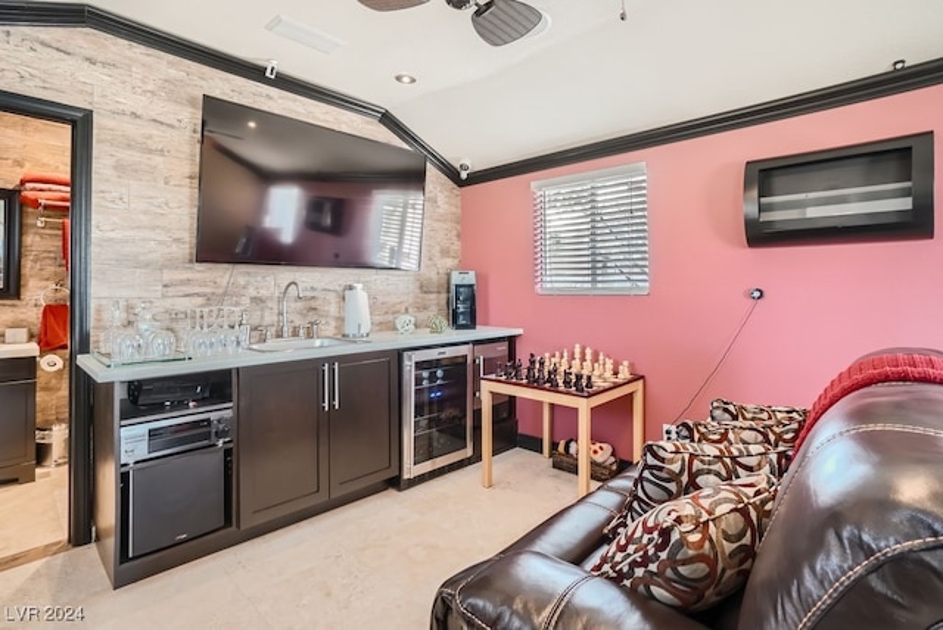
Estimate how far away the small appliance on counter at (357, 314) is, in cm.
333.8
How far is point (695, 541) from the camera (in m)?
0.96
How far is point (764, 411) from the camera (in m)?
1.90
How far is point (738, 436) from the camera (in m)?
1.62
